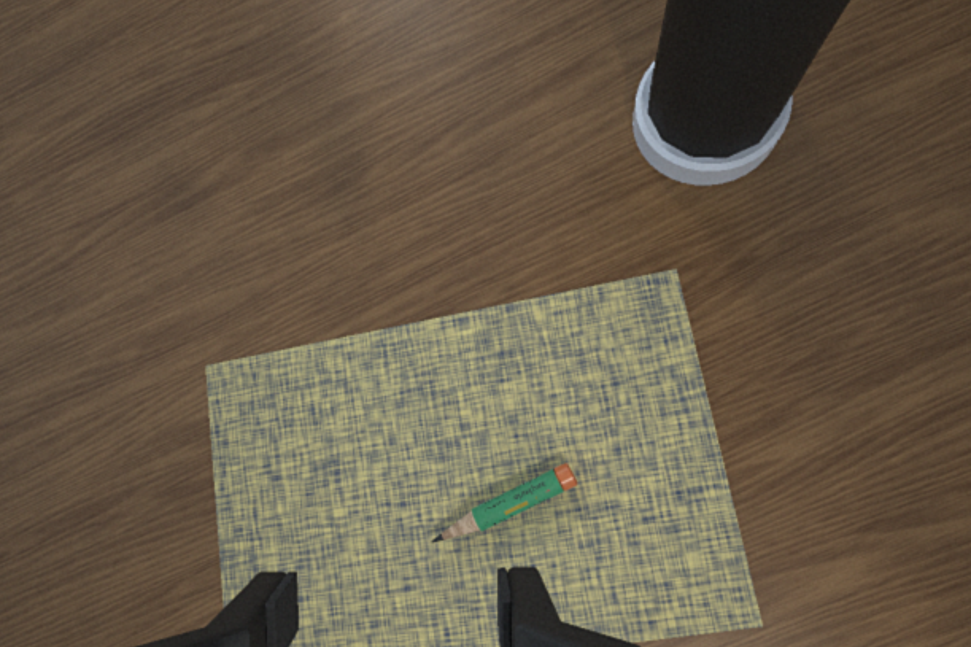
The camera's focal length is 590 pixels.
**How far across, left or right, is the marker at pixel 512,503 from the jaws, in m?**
0.044 to the right

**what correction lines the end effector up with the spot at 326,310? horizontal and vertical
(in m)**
0.077 to the left; 0.079 up

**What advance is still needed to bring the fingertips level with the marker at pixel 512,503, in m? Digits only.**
0.184

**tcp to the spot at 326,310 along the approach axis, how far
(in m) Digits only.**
0.250

